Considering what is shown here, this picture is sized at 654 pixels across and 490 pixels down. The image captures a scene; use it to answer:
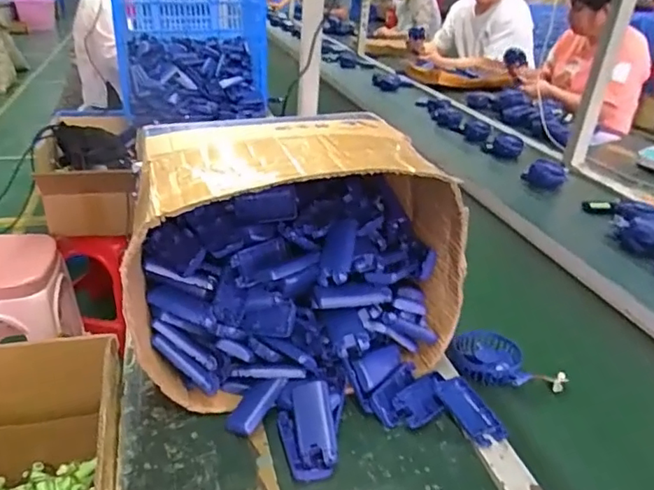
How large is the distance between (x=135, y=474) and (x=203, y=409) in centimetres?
10.6

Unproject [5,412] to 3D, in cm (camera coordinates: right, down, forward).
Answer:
(-43.5, 22.7, 72.3)

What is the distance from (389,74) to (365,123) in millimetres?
1906

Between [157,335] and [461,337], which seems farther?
[461,337]

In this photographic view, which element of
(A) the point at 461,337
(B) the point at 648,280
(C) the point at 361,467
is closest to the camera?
(C) the point at 361,467

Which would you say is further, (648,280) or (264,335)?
(648,280)

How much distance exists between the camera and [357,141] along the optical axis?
685 mm

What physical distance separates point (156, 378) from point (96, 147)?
3.831ft

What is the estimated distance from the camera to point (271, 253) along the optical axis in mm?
731

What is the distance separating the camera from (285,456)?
0.615 metres

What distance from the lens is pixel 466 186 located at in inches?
46.40

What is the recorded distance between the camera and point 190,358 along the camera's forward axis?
654 mm

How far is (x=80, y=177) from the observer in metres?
1.489

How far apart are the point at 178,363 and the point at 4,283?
91.8cm

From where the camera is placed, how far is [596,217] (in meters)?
1.264

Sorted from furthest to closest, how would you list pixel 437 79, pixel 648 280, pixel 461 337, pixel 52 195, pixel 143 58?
pixel 437 79, pixel 143 58, pixel 52 195, pixel 648 280, pixel 461 337

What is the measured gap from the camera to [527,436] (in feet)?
2.390

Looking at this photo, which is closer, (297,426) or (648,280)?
(297,426)

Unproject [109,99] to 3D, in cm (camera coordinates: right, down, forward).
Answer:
(-96.3, -64.3, 244.4)

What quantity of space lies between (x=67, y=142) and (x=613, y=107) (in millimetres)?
1888

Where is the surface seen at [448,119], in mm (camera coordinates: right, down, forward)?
(407, -423, 1948)

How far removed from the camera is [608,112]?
214.3 cm

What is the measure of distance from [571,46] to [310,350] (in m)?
2.024
